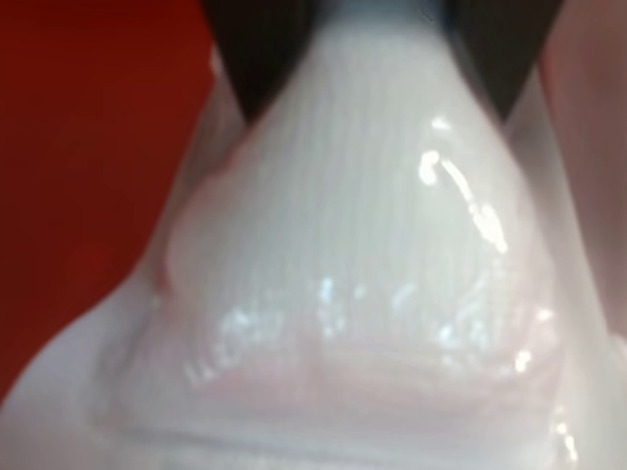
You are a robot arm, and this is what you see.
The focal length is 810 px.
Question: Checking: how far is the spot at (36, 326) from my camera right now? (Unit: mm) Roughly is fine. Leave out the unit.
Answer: 109

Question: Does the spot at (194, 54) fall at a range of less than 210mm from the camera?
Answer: Yes

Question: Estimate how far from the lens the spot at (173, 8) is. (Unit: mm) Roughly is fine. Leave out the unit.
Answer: 127

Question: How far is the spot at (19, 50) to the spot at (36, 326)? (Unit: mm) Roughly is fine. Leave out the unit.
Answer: 44

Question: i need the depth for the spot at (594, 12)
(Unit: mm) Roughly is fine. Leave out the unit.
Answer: 115

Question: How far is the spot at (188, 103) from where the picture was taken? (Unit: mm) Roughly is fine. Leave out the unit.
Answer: 121

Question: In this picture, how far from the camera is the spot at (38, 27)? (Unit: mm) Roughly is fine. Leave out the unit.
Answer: 127

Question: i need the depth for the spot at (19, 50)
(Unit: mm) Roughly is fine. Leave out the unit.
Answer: 125

